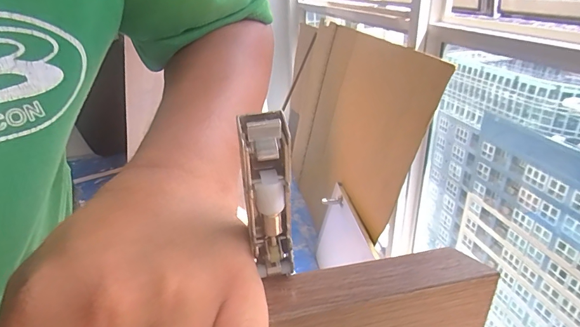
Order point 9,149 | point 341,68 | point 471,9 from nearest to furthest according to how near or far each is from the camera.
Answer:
point 9,149, point 471,9, point 341,68

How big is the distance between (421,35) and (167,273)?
1155 millimetres

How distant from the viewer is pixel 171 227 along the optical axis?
0.14 metres

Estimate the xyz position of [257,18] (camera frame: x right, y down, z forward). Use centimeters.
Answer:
(-2.8, -12.9, 32.5)

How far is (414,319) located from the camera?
0.16 meters

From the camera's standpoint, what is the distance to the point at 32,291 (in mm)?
114

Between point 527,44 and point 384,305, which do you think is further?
point 527,44

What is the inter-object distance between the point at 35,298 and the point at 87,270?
16mm

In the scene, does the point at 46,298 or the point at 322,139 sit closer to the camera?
the point at 46,298

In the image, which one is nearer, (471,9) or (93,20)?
(93,20)

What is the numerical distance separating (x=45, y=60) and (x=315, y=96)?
175.9cm

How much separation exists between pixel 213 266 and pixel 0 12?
162 mm

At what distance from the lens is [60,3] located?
0.631ft

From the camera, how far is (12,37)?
18.4 centimetres

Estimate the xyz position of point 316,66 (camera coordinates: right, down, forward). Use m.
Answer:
(0.143, -0.509, 1.935)

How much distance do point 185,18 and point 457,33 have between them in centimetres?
102.7

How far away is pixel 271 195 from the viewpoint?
0.13m

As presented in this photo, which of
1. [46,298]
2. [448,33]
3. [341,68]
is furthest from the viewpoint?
[341,68]

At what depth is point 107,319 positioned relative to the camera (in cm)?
11.2

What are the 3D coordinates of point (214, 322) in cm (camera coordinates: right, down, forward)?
(-2.5, 5.4, 12.3)

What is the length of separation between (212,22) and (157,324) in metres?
0.24

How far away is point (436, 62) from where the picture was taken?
103.6cm

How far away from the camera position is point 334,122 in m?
1.69
